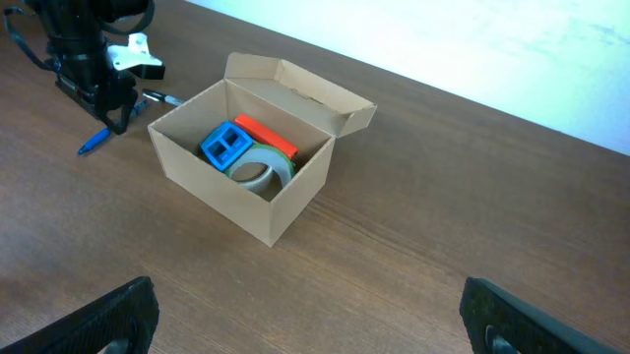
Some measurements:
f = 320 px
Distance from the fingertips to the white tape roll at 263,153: 0.337 meters.
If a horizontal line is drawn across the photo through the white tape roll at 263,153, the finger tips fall below it.
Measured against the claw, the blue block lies left.
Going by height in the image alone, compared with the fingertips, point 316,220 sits higher.
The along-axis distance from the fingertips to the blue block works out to 0.316 meters.
